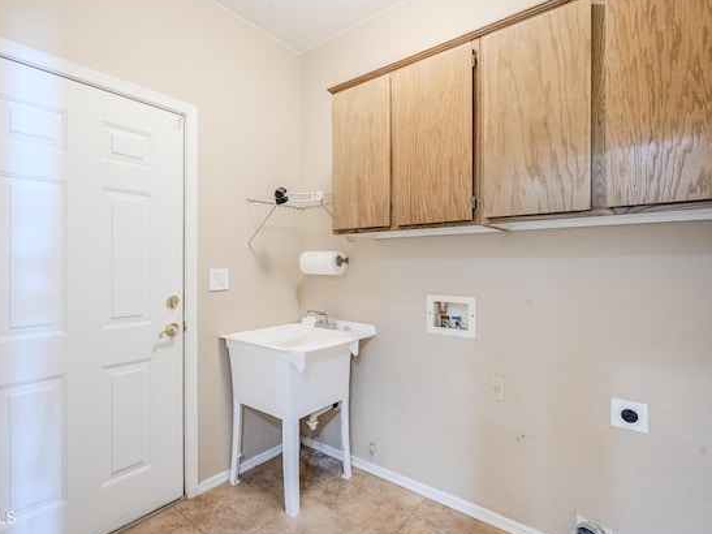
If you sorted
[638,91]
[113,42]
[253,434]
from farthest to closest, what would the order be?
1. [253,434]
2. [113,42]
3. [638,91]

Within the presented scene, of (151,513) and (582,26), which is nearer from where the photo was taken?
(582,26)

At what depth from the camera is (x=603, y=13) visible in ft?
4.23

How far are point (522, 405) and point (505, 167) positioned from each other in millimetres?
1059

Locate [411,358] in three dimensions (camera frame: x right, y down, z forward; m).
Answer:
(0.30, 0.50, 2.04)

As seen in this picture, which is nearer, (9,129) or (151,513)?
(9,129)

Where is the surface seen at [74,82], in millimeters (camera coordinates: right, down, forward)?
(-1182, -773, 1480)

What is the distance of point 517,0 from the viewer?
5.53 feet

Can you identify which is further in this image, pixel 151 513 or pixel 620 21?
pixel 151 513

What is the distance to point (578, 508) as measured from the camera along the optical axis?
5.18ft

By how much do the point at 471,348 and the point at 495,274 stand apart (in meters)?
0.38

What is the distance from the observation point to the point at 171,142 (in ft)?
5.94

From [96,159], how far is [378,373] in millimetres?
1780

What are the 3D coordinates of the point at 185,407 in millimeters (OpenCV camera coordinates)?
(-901, 736, 1896)

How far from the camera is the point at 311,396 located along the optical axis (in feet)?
6.13

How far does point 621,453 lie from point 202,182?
226cm

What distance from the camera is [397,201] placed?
1768mm

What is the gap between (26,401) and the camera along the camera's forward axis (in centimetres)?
138

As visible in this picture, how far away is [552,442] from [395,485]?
0.90 metres

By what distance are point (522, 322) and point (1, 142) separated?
2220mm

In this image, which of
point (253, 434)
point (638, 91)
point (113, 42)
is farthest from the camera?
point (253, 434)

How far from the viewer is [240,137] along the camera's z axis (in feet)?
7.02

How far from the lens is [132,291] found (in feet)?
5.50
